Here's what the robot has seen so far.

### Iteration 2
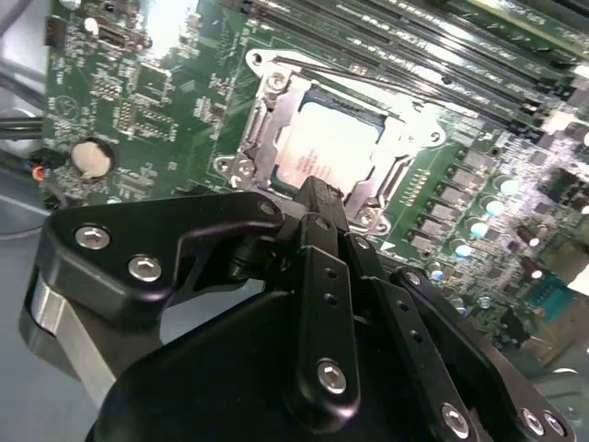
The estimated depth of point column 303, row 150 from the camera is 7.2 inches.

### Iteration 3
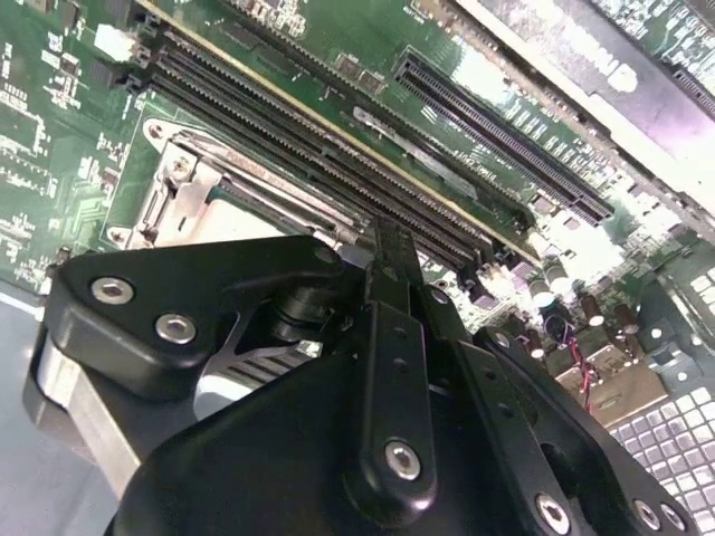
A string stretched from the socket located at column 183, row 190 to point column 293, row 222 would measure 1.7 inches.
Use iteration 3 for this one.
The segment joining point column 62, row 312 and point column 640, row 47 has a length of 3.9 inches.
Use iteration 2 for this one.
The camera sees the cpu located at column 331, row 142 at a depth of 7.1 inches.

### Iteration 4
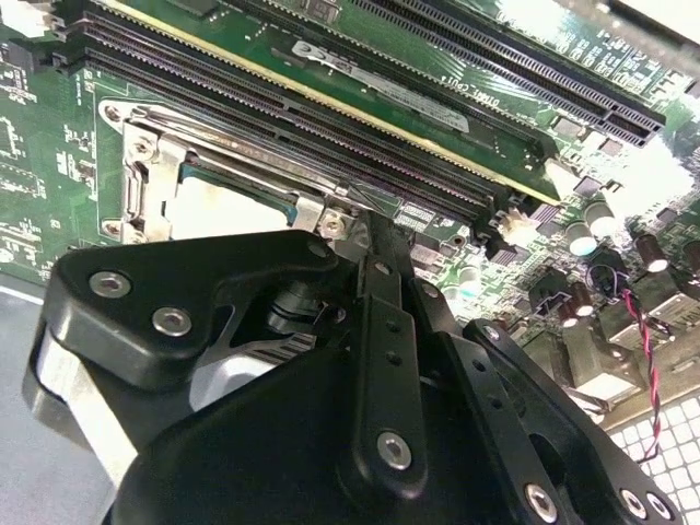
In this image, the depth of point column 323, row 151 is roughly 5.5 inches.
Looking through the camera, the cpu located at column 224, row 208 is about 6.2 inches away.
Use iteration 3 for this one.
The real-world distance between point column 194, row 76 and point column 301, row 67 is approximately 1.4 inches.
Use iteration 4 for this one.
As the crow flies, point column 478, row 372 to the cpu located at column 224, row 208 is 4.3 inches.
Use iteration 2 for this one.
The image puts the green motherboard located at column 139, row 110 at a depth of 7.4 inches.
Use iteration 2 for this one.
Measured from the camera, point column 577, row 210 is 7.4 inches away.
